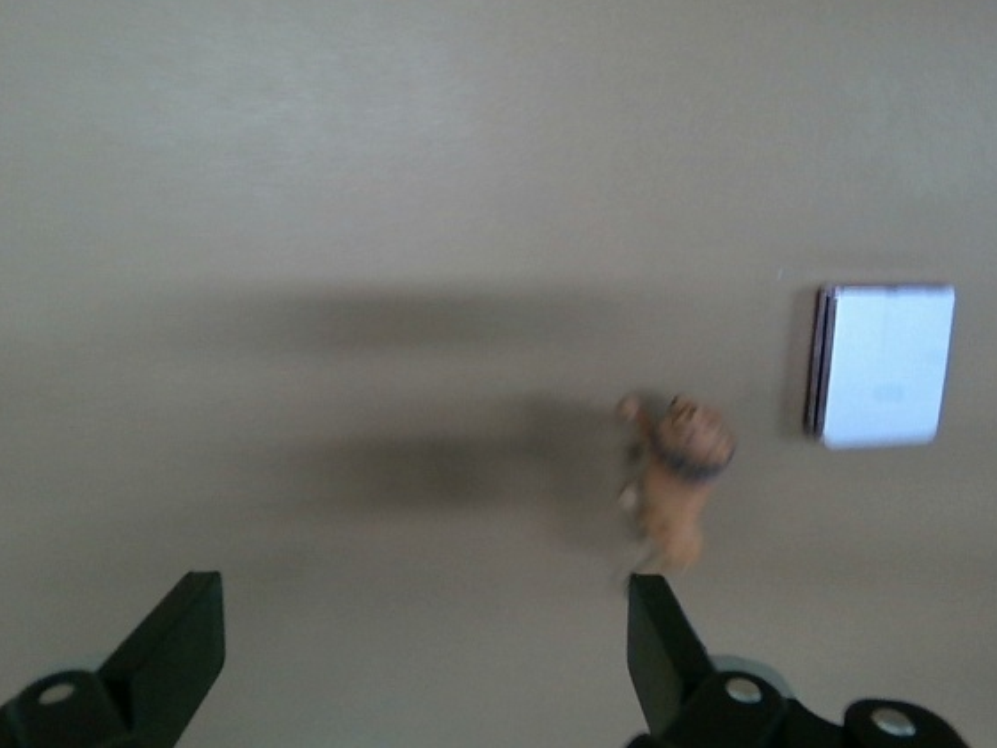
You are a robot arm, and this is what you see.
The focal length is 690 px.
The phone located at (887,361) lies roughly 13 inches from the fingertips.
Centering the tool tip on the lion located at (674,494) calls for a sideways translation of 4 inches to the right.
The approach depth from the fingertips to the lion located at (674,494) is about 7 inches.
